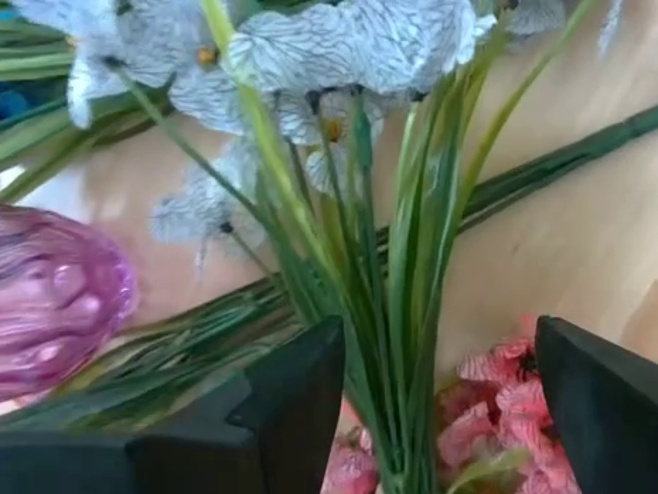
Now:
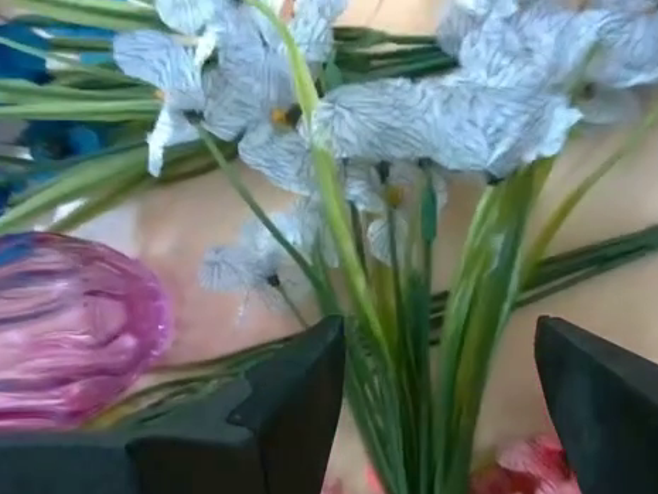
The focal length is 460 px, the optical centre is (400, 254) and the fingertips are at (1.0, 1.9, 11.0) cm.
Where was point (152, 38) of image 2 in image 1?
out of view
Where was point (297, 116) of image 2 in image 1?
[218, 53]
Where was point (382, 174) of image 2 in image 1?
[313, 105]
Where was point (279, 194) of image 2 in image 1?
[215, 137]
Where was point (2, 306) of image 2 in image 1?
out of view
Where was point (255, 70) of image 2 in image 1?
[172, 9]
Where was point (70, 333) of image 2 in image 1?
[29, 300]
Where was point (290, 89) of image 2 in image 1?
[208, 25]
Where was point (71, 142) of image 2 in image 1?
out of view
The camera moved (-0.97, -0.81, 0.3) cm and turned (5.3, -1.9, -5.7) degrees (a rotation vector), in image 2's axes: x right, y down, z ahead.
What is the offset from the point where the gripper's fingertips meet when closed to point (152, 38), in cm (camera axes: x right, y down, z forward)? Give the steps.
In image 1: out of view, so can't triangulate
Depth ≈ 11.2 cm
Right of the camera = (x - centre x) × depth / focal length = (152 - 400) × 11.2 / 460 = -6.0 cm
Down from the camera = (y - centre y) × depth / focal length = (38 - 254) × 11.2 / 460 = -5.3 cm
Offset = (right, down, depth) - fingertips = (-6.0, -5.3, 11.2) - (1.0, 1.9, 11.0) = (-7.0, -7.2, 0.2) cm
Is that point where the fingertips would close? no
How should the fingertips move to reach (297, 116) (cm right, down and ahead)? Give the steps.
In image 1: (218, 53)
Lens distortion: small
With the camera's turn undone = (218, 53) rotated by (-5.3, 1.9, 5.7) degrees = (259, 88)
Disparity in x = 259 - 297 = -38 px
Pixels from centre = 259 - 400 = -141 px
Depth = (focal length × move right - pixels from centre × move ahead) / disparity = (460 × (-0.97) - (-141) × 0.3) / (-38) = (-446.2 - (-42.3)) / (-38) = -403.9 / (-38) = 10.6 cm
Right of the camera = (x - centre x) × depth / focal length = (297 - 400) × 10.6 / 460 = -2.4 cm
Down from the camera = (y - centre y) × depth / focal length = (116 - 254) × 10.6 / 460 = -3.2 cm
Offset = (right, down, depth) - fingertips = (-2.4, -3.2, 10.6) - (1.0, 1.9, 11.0) = (-3.4, -5.1, -0.4) cm
Is that point where the fingertips would close? no
